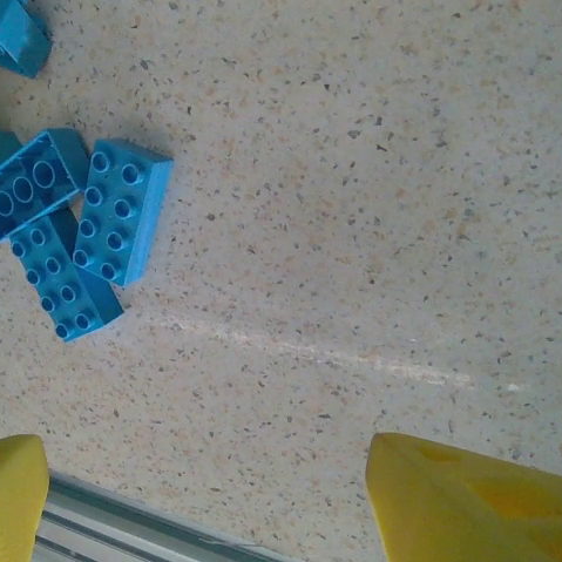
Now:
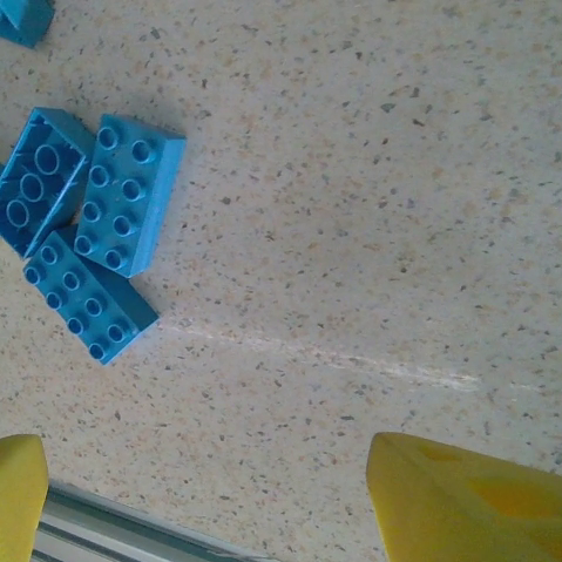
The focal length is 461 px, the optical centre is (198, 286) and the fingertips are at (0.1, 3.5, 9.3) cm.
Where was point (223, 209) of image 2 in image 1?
[208, 225]
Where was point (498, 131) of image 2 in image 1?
[452, 157]
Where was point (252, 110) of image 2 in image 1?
[233, 135]
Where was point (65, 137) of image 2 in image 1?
[62, 159]
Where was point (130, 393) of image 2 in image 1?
[127, 392]
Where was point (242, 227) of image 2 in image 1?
[226, 241]
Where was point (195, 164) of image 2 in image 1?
[182, 183]
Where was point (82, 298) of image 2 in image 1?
[80, 306]
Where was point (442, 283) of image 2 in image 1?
[407, 293]
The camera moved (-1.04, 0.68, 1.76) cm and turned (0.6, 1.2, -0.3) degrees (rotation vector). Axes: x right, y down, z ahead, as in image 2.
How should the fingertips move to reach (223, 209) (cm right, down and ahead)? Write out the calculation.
Match in image 1: (208, 225)
Lens distortion: small
With the camera's turn undone = (208, 225) rotated by (-0.6, -1.2, 0.3) degrees = (199, 230)
Shift in x = 199 - 223 = -24 px
Pixels from centre = 199 - 198 = 1 px
Depth = (focal length * move right - pixels from centre * move ahead) / shift = (461 * (-1.04) - 1 * 1.76) / (-24) = (-479.44 - 1.76) / (-24) = -481.2 / (-24) = 20.1 cm
Right of the camera = (x - centre x) * depth / focal length = (223 - 198) * 20.1 / 461 = 1.1 cm
Down from the camera = (y - centre y) * depth / focal length = (209 - 286) * 20.1 / 461 = -3.4 cm
Offset = (right, down, depth) - fingertips = (1.1, -3.4, 20.1) - (0.1, 3.5, 9.3) = (1.0, -6.9, 10.8) cm
If I closed now, would that point be between the fingertips? no
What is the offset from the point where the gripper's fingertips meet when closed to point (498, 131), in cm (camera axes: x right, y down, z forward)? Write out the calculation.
Match in image 1: (452, 157)
Lens distortion: small
With the camera's turn undone = (452, 157) rotated by (-0.6, -1.2, 0.3) degrees = (440, 165)
Shift in x = 440 - 498 = -58 px
Pixels from centre = 440 - 198 = 242 px
Depth = (focal length * move right - pixels from centre * move ahead) / shift = (461 * (-1.04) - 242 * 1.76) / (-58) = (-479.44 - 425.92) / (-58) = -905.36 / (-58) = 15.6 cm
Right of the camera: about 10.3 cm
Down from the camera: about -5.3 cm
Offset = (right, down, depth) - fingertips = (10.3, -5.3, 15.6) - (0.1, 3.5, 9.3) = (10.2, -8.8, 6.3) cm
If I closed now, would that point be between the fingertips? no
